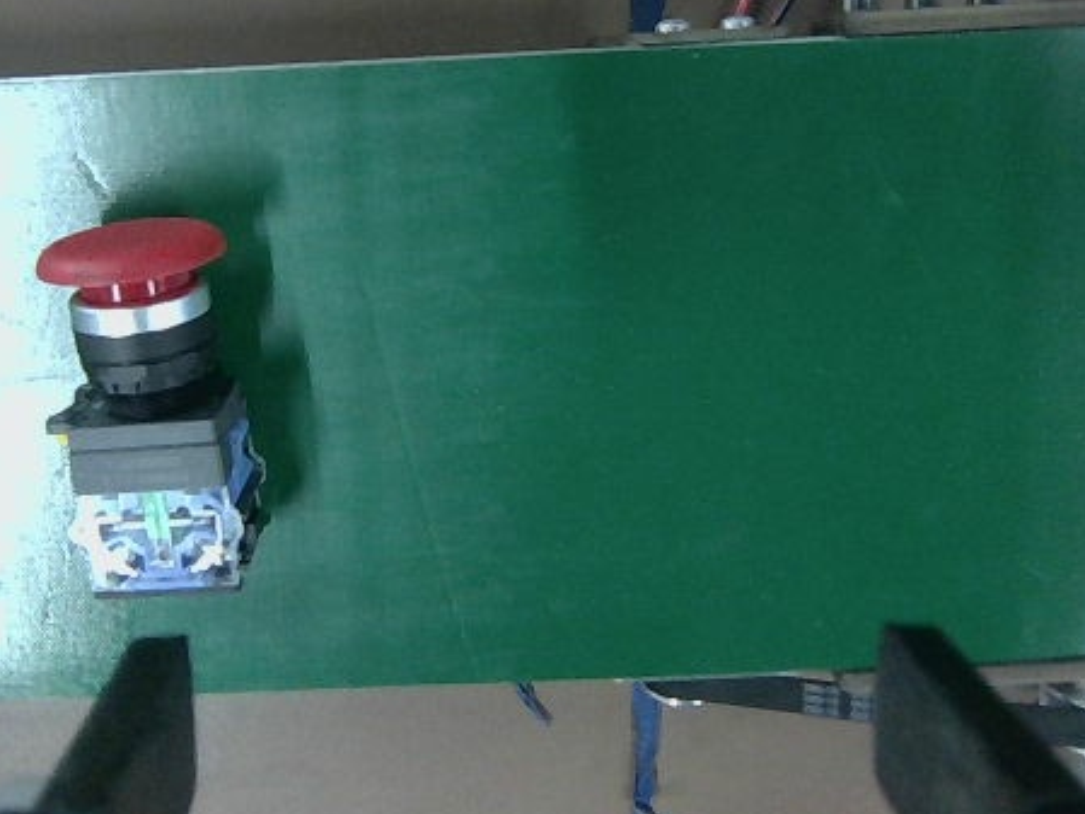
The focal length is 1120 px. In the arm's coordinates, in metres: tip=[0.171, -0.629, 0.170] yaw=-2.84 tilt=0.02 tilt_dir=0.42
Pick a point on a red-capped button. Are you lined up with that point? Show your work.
Red-capped button: at (136, 262)
Spot straight below the gripper: (503, 444)
Error right in the picture ~ -0.076 m
Error up in the picture ~ 0.049 m
Picture right, in the arm's axes = (cos(yaw), sin(yaw)) = (cos(-2.84), sin(-2.84)) = (-0.955, -0.297)
Picture up, in the arm's axes = (-sin(yaw), cos(yaw)) = (0.297, -0.955)
Move = error right * picture right + error up * picture up = -0.076 * (-0.955, -0.297) + 0.049 * (0.297, -0.955) = (0.087, -0.024) m
Goal = tip + move = (0.171, -0.629) + (0.087, -0.024) = (0.258, -0.653) m
Length of the move = sqrt(0.087**2 + (-0.024)**2) = 0.090 m
Lined up (within 0.02 m)? 0.090 >= 0.02, so no
